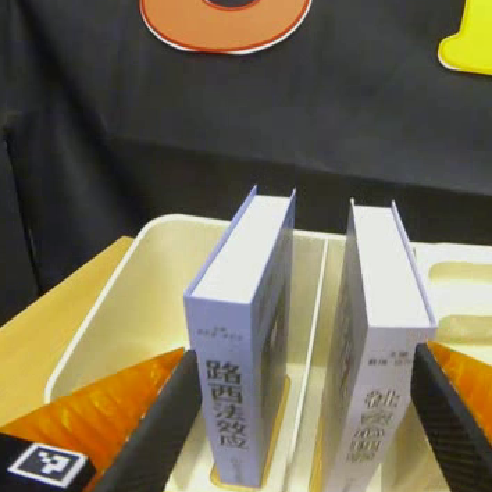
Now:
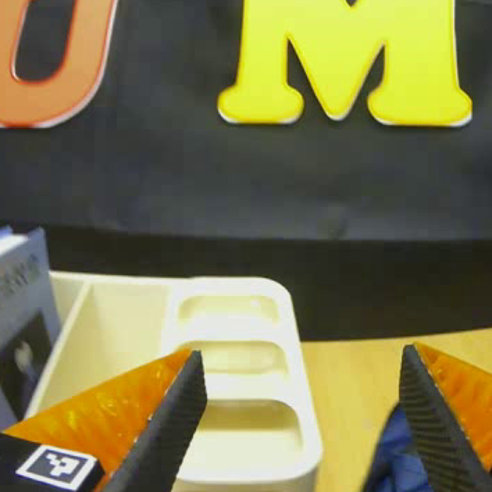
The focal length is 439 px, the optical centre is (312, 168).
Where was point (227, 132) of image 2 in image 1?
[442, 80]
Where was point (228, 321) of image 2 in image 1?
[483, 291]
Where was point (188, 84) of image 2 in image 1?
[405, 24]
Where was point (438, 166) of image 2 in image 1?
out of view
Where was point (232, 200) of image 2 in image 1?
[446, 152]
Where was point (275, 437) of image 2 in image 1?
out of view
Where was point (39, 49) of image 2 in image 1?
out of view
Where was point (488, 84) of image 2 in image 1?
out of view
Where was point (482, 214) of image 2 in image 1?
out of view
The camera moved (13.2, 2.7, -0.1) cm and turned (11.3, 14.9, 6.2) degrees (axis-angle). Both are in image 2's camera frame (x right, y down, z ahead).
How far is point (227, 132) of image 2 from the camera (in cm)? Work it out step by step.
In image 1: (442, 80)
Lens distortion: too large to triangulate
Depth by eye ≈ 57.2 cm
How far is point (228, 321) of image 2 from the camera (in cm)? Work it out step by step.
In image 1: (483, 291)
Lens distortion: too large to triangulate
Depth by eye ≈ 31.7 cm
